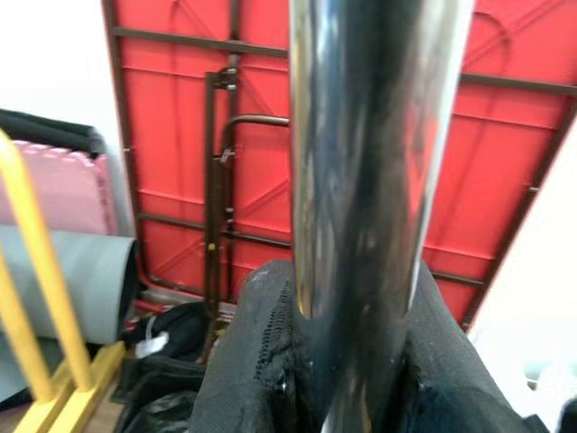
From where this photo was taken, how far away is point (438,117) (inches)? From the viewpoint of this photo, point (438,117) is 1.9 inches away.
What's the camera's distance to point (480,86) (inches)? From the lens, point (480,86) is about 24.5 inches away.
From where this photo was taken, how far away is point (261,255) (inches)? Point (261,255) lies at roughly 34.7 inches from the camera.
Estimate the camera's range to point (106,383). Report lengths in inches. Looking through the camera, point (106,383) is about 36.8 inches away.
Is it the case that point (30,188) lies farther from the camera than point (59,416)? no
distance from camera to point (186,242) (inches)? Point (186,242) appears at a camera distance of 36.0 inches.
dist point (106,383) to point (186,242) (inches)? Measured point to point, point (106,383) and point (186,242) are 16.6 inches apart.
